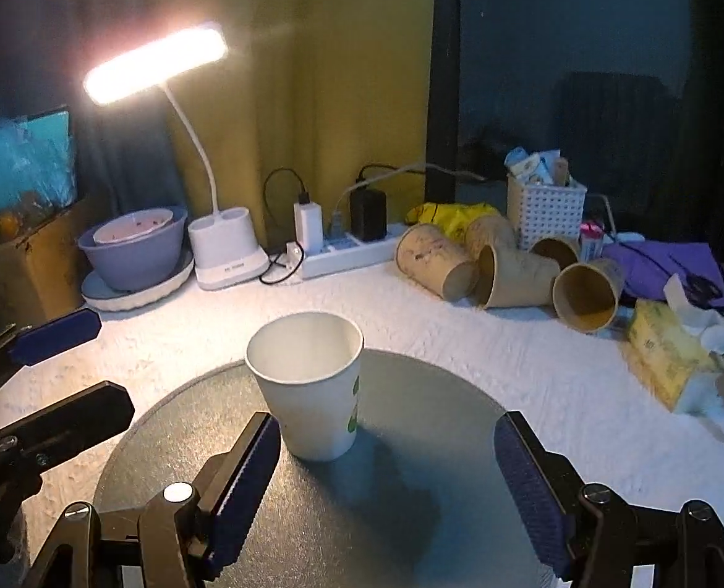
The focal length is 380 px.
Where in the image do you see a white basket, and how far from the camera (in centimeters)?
(544, 208), 49.6 centimeters

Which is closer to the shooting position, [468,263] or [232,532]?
[232,532]

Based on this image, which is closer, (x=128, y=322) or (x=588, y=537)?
(x=588, y=537)

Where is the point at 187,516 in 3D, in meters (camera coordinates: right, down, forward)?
(-0.039, 0.047, 0.066)

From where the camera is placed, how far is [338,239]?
0.56m

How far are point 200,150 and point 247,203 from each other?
4.85 inches

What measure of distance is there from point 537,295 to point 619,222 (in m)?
0.65

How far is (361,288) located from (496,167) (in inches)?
15.56

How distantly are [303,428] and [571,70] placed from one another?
84.8 cm

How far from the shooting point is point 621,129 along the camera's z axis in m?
0.72

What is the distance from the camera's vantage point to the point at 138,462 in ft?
0.76

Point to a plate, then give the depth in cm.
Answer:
(146,297), 43.5 cm

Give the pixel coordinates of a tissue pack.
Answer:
[664, 350]

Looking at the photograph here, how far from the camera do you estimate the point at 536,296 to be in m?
0.40

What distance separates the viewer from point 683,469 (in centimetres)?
19.3

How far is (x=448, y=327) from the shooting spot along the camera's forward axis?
40.0 cm

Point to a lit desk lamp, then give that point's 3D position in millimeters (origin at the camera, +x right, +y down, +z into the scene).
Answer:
(219,248), at (-202, -66, 514)

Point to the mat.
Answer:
(362, 559)

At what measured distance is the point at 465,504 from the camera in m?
0.21

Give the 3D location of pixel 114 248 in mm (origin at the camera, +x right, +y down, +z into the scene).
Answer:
(-317, -62, 411)

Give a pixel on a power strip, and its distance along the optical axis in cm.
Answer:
(343, 252), 53.3 cm

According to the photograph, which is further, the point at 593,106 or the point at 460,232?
the point at 593,106

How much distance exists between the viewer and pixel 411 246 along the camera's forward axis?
0.47 metres
